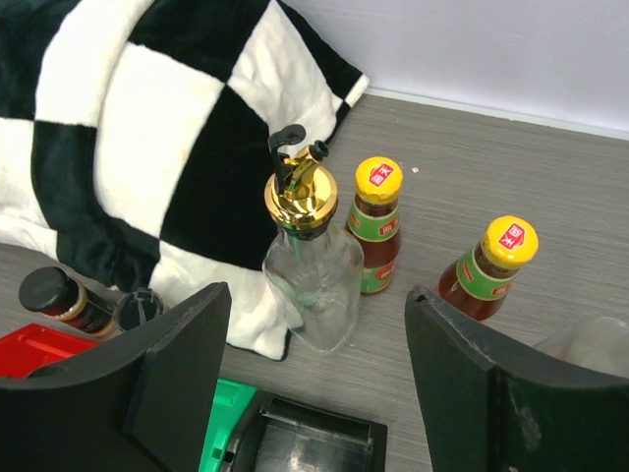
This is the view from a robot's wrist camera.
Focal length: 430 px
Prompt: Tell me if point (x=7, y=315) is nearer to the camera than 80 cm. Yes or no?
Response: yes

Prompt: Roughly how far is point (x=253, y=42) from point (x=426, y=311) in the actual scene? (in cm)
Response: About 38.4 cm.

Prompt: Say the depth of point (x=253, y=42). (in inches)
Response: It's roughly 16.7 in from the lens.

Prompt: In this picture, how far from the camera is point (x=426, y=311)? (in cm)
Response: 11.9 cm or so.

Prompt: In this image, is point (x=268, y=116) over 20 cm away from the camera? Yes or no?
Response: yes

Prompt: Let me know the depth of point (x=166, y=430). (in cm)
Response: About 9.2 cm from the camera.

